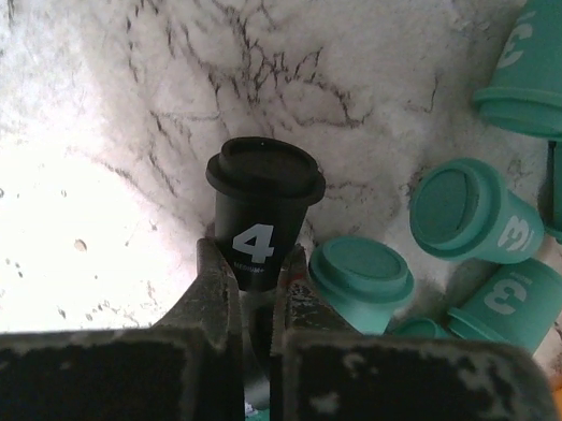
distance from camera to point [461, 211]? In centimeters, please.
13.7 centimeters
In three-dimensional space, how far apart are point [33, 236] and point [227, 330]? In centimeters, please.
9.6 centimeters
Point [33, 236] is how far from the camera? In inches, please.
5.4 inches
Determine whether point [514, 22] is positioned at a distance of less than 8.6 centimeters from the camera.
nope
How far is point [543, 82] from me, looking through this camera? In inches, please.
5.0 inches
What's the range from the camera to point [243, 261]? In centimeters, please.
12.8 centimeters
